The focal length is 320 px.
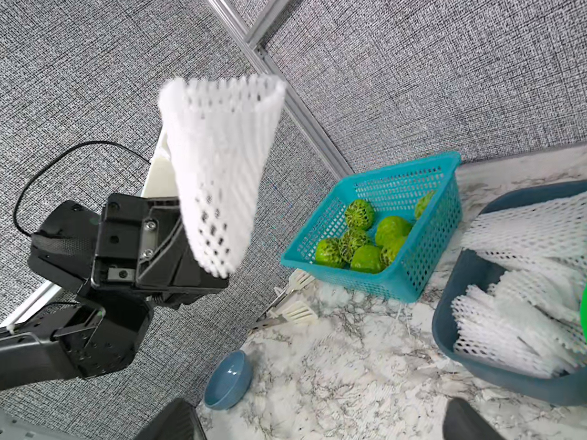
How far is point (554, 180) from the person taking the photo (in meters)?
0.465

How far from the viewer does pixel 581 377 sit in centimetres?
23.4

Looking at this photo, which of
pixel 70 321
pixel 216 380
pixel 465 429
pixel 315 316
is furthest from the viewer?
pixel 216 380

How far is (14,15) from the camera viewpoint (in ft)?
2.355

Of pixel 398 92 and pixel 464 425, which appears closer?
pixel 464 425

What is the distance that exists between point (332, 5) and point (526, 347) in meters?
0.648

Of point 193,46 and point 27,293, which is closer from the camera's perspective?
point 27,293

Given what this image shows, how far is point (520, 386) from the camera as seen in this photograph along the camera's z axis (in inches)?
10.85

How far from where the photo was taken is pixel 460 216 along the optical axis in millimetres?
550

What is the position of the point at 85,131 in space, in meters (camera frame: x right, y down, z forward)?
(-0.452, -0.178, 0.760)

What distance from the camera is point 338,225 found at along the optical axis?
0.796m

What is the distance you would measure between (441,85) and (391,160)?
0.271m

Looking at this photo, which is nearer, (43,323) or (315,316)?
(43,323)

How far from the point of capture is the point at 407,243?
44.5 cm

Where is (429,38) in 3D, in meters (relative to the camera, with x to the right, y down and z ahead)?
(0.239, -0.295, 0.553)

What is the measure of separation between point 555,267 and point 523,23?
1.132 feet

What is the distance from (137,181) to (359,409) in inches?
26.53

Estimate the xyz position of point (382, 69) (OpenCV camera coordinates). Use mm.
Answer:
(189, -293, 672)

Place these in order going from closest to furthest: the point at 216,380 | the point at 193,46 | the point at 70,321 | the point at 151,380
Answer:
the point at 70,321 → the point at 216,380 → the point at 151,380 → the point at 193,46

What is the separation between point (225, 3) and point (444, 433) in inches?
38.88

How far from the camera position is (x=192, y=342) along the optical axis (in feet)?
2.726

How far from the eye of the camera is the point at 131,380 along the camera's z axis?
0.768m

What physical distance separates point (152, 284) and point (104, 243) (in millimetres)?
48
